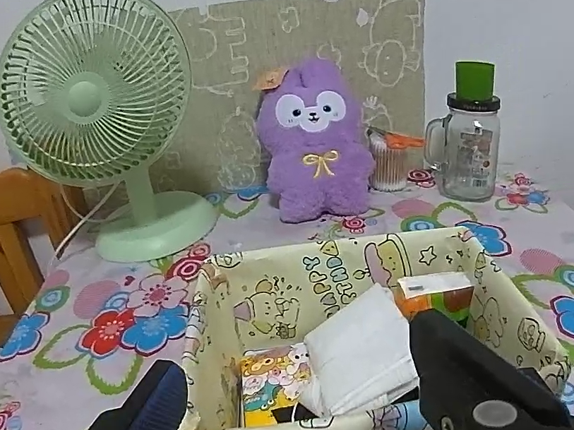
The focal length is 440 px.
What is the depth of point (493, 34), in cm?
60.6
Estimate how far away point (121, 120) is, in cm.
37.6
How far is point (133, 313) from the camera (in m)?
0.401
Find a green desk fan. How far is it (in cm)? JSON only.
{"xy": [92, 73], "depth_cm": 33.9}
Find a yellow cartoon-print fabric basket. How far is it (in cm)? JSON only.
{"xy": [257, 300], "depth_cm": 31.2}
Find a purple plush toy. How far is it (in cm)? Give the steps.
Pixel: (308, 128)
Edge pixels: (267, 149), (358, 131)
Apparent size = √((358 - 267)² + (149 - 131)²) = 93 px
Actual size ≈ 12.1 cm
Distance = focal length × actual size / apparent size = 440 × 12.1 / 93 = 57.2 cm
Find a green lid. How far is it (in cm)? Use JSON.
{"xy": [472, 73], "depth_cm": 50.5}
